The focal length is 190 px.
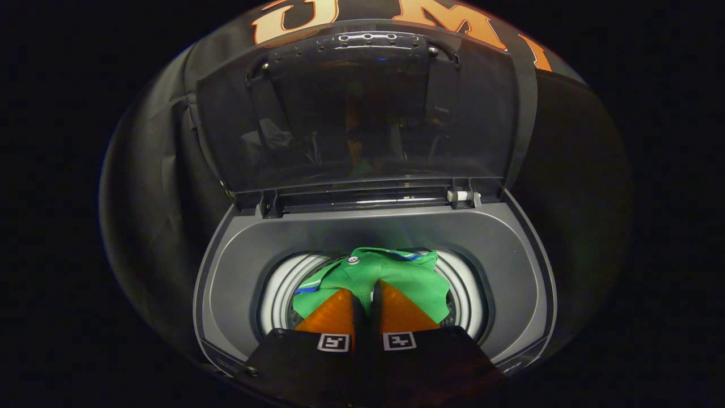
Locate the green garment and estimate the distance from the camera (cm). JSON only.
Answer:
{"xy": [396, 269], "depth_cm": 14.7}

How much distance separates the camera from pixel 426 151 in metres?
0.172

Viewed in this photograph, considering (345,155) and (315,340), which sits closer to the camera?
(315,340)

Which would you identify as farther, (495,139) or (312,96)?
(495,139)

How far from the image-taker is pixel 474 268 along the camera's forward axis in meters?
0.218

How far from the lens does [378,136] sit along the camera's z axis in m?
0.159

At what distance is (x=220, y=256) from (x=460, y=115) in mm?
298

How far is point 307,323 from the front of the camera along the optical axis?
3.26 inches

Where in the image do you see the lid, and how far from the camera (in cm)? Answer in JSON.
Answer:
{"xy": [362, 113], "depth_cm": 14.2}

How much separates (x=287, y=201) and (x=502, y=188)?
0.270 metres

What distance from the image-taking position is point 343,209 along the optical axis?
0.637 feet

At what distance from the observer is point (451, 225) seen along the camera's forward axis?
0.668 feet

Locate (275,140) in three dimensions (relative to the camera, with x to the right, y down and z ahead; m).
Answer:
(-0.088, -0.078, 0.151)

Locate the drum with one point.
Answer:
(278, 294)

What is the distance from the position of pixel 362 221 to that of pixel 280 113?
0.479 feet

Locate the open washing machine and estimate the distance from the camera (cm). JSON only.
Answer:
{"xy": [238, 272], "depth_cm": 16.6}

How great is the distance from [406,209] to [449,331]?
0.145 metres

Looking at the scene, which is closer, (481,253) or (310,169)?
(310,169)

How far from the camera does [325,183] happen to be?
189 millimetres

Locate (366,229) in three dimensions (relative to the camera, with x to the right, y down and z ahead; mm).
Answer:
(-1, 22, 197)

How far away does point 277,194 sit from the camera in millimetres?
185
